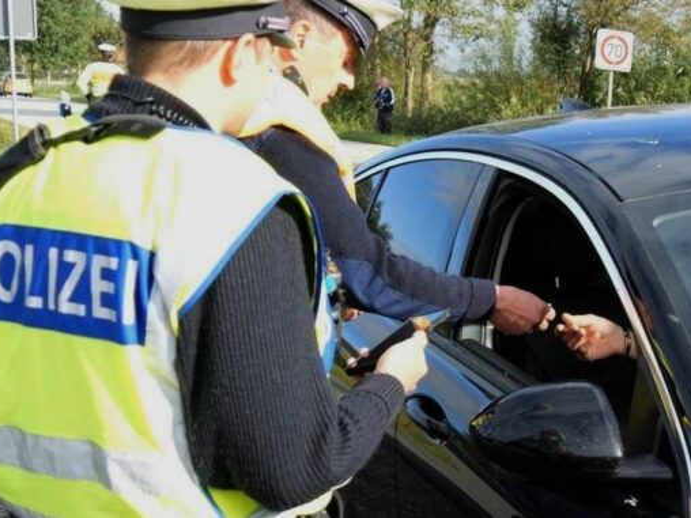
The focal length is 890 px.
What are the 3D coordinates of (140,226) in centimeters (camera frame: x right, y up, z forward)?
(-27, 4, 115)

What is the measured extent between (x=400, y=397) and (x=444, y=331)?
1063 millimetres

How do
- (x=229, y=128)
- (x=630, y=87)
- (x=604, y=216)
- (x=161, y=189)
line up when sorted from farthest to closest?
(x=630, y=87)
(x=604, y=216)
(x=229, y=128)
(x=161, y=189)

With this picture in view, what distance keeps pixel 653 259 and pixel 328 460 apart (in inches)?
35.0

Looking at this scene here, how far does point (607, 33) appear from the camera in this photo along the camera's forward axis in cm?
1088

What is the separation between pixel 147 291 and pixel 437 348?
4.53ft

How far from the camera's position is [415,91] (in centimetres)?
2609

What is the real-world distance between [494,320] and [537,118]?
2.97ft

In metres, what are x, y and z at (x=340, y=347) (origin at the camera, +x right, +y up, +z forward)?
(-0.01, -0.27, 2.75)

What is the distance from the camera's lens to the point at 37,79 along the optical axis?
73623 millimetres

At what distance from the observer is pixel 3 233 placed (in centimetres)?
129

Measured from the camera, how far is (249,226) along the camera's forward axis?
116 cm

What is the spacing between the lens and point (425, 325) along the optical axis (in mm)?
1651

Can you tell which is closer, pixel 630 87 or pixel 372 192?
pixel 372 192

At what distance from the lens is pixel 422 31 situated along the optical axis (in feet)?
79.9

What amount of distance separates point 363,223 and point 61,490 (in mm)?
928

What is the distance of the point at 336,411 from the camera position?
1.29 metres

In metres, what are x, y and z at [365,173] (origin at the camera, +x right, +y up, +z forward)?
(0.07, 0.32, 3.33)

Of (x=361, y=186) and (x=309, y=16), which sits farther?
(x=361, y=186)

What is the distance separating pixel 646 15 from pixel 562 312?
19.9m

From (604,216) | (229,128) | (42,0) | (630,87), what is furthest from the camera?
(42,0)

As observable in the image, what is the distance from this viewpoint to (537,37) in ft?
74.5
